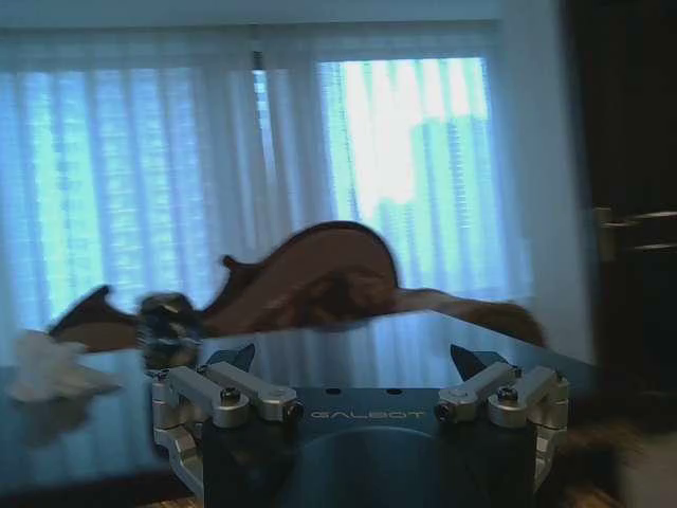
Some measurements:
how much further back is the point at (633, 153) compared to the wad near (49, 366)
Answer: 1.26 m
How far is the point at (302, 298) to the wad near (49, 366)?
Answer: 1.24 m
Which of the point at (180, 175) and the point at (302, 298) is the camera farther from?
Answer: the point at (180, 175)
